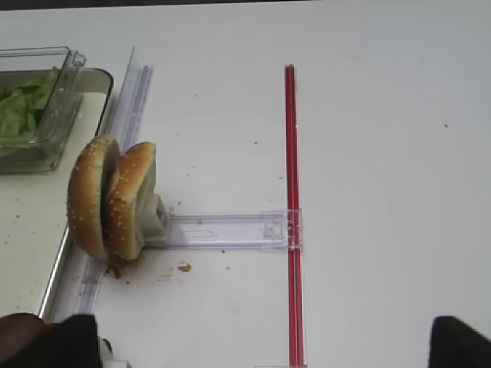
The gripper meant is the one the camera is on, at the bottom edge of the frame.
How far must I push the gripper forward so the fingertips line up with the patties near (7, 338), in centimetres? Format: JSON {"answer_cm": 14.5}
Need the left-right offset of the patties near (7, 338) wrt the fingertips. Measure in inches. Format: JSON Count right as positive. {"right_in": -6.0}
